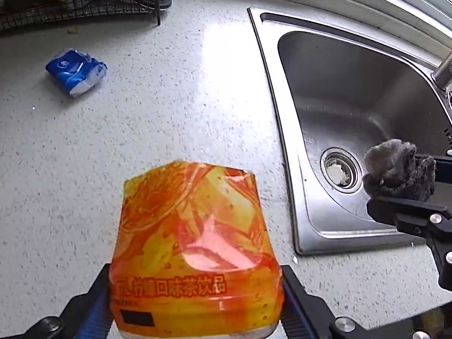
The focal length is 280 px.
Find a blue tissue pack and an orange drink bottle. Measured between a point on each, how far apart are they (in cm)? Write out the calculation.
Blue tissue pack: pixel (76, 72), depth ≈ 26.8 cm
Orange drink bottle: pixel (191, 258), depth ≈ 8.9 cm
Offset in the image plane ≈ 20.3 cm
Depth offset = 26.8 − 8.9 = 17.9 cm
Total distance = √(offset in the image plane² + depth offset²) = √(20.3² + 17.9²) = 27.1 cm
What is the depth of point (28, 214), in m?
0.227
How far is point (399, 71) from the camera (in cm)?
42.0
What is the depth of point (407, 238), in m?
0.241
